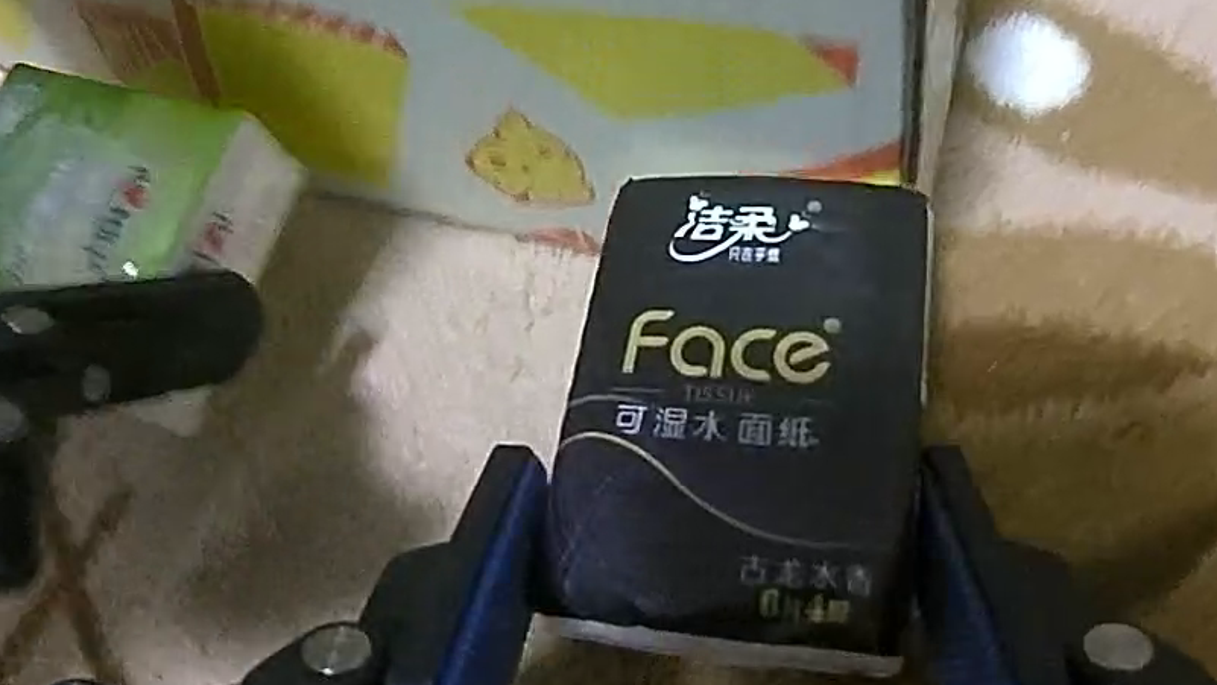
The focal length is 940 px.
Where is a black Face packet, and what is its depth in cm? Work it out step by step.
Pixel: (733, 467)
Edge pixels: (568, 401), (918, 433)
Size in the image = sqrt((918 - 568)^2 + (433 - 401)^2) = 351 px
Physical size: about 4.4 cm
Distance = focal length * physical size / size in the image = 940 * 4.4 / 351 = 11.8 cm
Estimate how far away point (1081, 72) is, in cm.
18.6
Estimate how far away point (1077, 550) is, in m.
0.134
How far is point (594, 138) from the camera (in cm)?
14.2
